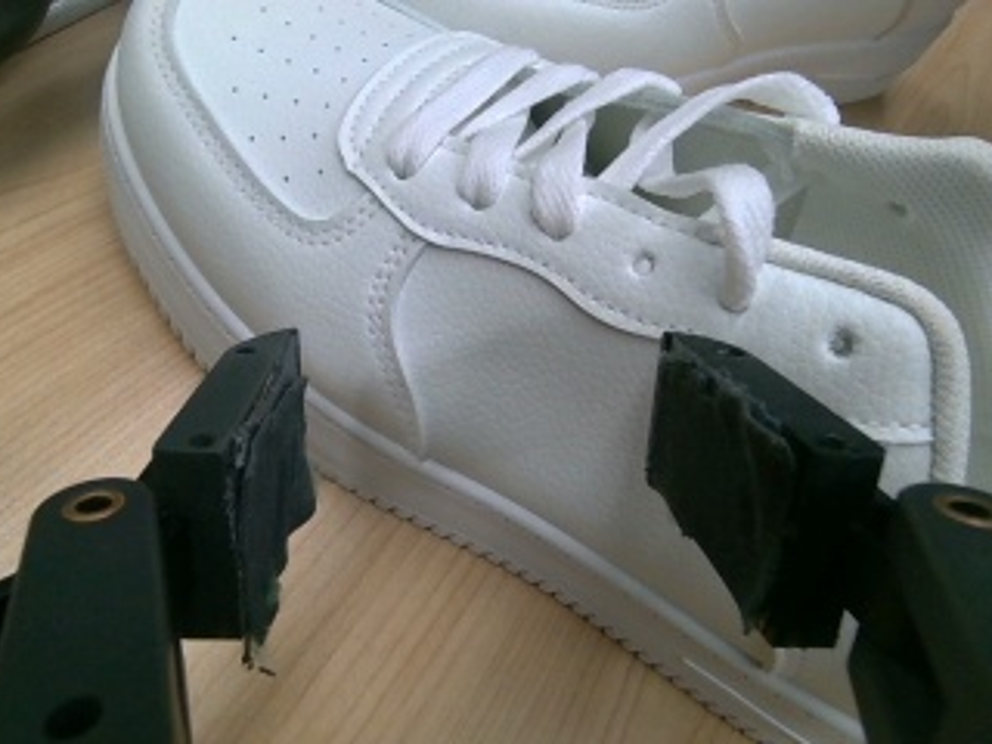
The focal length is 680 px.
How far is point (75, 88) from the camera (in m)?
0.203
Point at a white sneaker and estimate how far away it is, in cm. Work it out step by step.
Location: (342, 209)
Edge pixels: (500, 558), (667, 81)
Size in pixels = sqrt((667 - 500)^2 + (558 - 81)^2) = 505 px
True size ≈ 10.7 cm
Distance = focal length * true size / size in pixels = 680 * 10.7 / 505 = 14.4 cm
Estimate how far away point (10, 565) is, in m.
0.142
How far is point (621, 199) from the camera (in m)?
0.117
